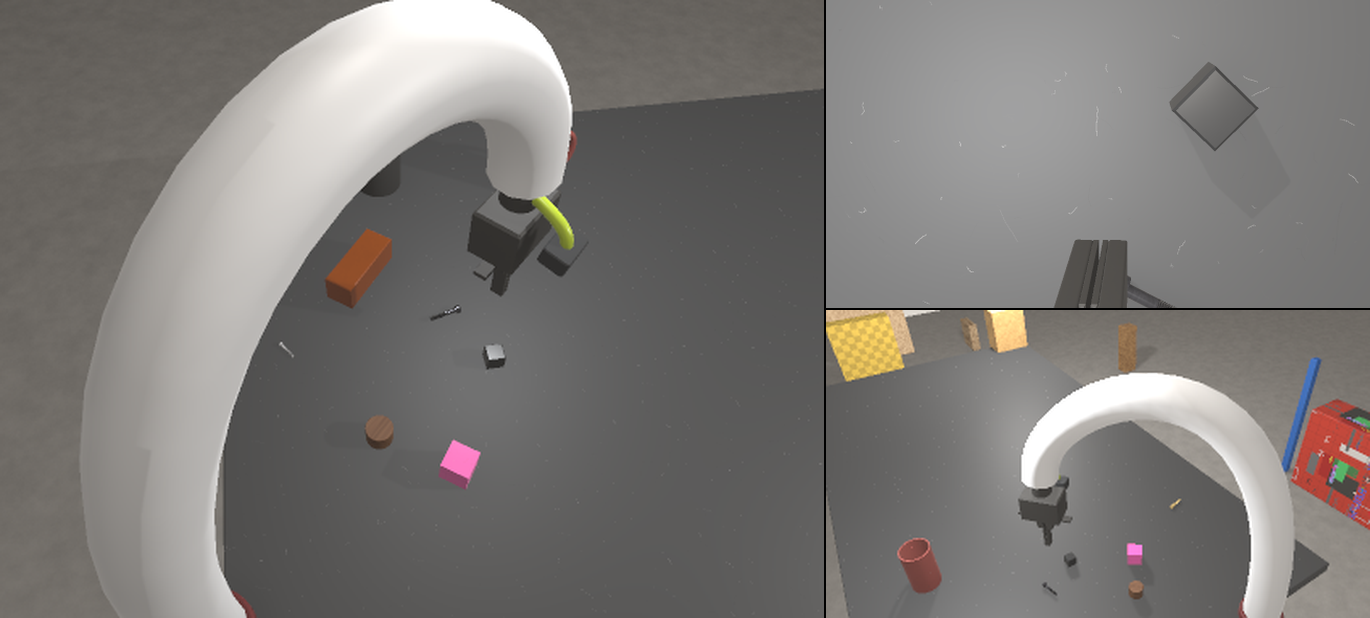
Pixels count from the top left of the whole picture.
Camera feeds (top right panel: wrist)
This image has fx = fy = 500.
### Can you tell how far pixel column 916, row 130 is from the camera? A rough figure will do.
9 inches

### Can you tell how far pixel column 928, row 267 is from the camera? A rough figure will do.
9 inches

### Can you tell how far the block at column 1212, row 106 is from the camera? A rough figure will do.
7 inches

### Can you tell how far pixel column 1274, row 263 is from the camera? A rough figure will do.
9 inches

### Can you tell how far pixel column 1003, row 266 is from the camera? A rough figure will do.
9 inches

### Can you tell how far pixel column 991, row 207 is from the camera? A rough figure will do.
9 inches

